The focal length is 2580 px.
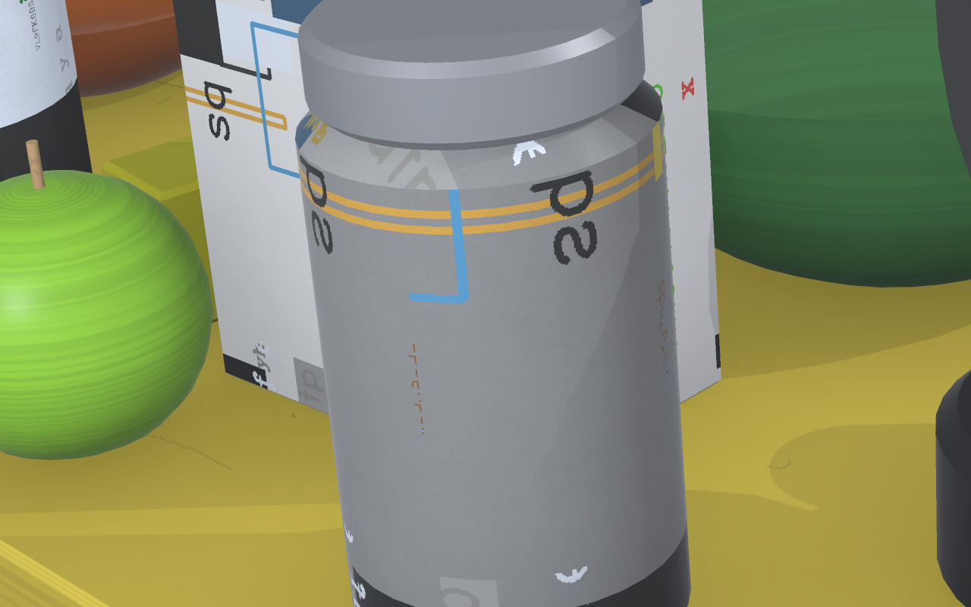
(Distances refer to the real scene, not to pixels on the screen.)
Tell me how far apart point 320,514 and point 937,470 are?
12.9 cm

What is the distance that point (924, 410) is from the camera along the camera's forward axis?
1.794 ft

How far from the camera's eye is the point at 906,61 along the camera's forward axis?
68.5 centimetres

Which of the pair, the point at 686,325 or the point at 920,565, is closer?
the point at 920,565

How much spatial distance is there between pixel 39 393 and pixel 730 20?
0.240m

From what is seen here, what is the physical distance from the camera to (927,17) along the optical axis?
687mm

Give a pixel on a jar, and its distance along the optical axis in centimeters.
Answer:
[495, 302], 42.2 centimeters

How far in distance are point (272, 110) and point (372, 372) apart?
12.0 centimetres

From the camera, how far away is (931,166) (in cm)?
53.9

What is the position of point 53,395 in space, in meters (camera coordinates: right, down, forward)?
(-0.089, 0.019, 0.528)

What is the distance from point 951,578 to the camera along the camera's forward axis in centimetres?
47.3

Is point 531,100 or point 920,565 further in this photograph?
point 920,565

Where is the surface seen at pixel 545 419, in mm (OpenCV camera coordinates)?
(10, 20, 432)

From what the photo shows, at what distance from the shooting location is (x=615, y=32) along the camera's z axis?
0.420m

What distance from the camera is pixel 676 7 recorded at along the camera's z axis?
52.4 cm

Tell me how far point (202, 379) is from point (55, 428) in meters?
0.061

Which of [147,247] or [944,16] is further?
[147,247]

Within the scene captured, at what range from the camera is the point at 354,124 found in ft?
1.376
